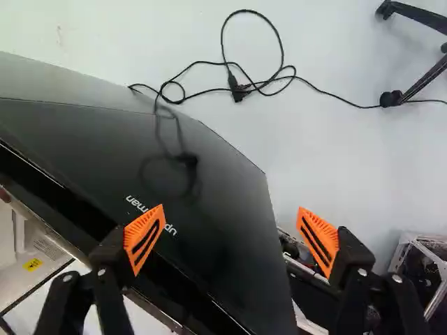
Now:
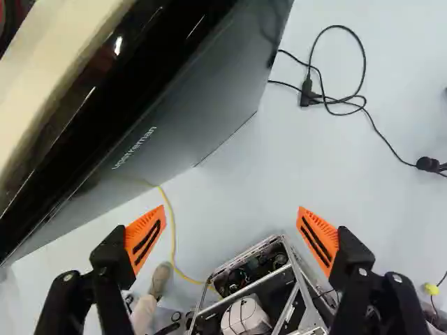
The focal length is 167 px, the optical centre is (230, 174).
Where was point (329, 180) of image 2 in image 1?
[296, 157]
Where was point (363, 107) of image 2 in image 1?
[295, 75]
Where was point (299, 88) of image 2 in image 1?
[226, 87]
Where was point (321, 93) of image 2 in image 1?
[249, 82]
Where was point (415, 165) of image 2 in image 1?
[378, 105]
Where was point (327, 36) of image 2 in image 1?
[231, 26]
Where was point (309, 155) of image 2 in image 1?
[266, 143]
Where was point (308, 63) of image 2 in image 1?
[224, 61]
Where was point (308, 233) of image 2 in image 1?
on the gripper
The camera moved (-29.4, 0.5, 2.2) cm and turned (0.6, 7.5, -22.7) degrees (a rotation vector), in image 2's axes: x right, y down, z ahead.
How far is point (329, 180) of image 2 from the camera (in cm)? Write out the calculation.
In image 1: (296, 157)
Lens distortion: small
With the camera's turn undone = (296, 157) rotated by (-0.6, -7.5, 22.7) degrees = (273, 181)
Parallax in x = 273 - 329 = -56 px
Pixels from centre = 273 - 230 = 43 px
Depth = (focal length * move right - pixels from centre * move ahead) / parallax = (167 * (-29.4) - 43 * 2.2) / (-56) = (-4909.8 - 94.6) / (-56) = -5004.4 / (-56) = 89.4 cm
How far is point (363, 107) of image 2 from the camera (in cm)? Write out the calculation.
In image 1: (295, 75)
Lens distortion: small
With the camera's turn undone = (295, 75) rotated by (-0.6, -7.5, 22.7) degrees = (301, 109)
Parallax in x = 301 - 363 = -62 px
Pixels from centre = 301 - 230 = 71 px
Depth = (focal length * move right - pixels from centre * move ahead) / parallax = (167 * (-29.4) - 71 * 2.2) / (-62) = (-4909.8 - 156.2) / (-62) = -5066 / (-62) = 81.7 cm
